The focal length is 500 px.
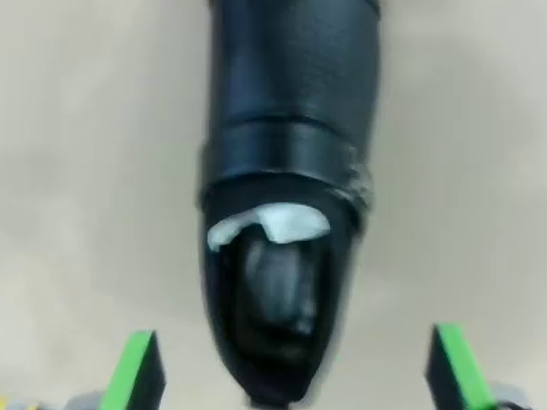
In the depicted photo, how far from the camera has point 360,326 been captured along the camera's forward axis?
31.9 centimetres

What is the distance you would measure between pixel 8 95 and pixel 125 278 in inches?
5.52

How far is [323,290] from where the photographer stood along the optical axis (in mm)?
218

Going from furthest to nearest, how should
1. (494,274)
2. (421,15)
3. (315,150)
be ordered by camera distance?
(494,274) → (421,15) → (315,150)

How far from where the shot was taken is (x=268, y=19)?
20.6 cm

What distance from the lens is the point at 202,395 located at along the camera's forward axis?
0.348m

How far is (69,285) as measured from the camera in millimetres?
322

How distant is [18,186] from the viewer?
29.9 centimetres

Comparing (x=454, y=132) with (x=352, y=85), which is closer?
(x=352, y=85)

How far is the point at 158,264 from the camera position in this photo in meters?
0.311

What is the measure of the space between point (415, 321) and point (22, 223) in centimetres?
27.0

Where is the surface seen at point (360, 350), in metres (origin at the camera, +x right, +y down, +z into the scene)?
(0.059, 0.098, 0.326)

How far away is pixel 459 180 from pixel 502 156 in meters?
0.030

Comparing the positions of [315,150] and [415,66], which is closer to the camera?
[315,150]

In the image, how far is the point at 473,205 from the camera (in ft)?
0.938

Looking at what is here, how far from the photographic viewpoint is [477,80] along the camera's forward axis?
0.852ft

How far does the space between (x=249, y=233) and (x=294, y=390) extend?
0.266 ft

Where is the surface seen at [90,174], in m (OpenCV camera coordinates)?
(-0.113, -0.019, 0.293)

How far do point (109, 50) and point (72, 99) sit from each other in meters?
0.038

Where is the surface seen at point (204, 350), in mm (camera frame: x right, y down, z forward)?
(-48, 100, 332)

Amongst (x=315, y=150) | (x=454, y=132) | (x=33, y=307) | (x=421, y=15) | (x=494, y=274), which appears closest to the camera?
(x=315, y=150)

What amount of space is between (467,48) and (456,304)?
0.536 ft

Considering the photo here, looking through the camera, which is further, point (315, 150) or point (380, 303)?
point (380, 303)
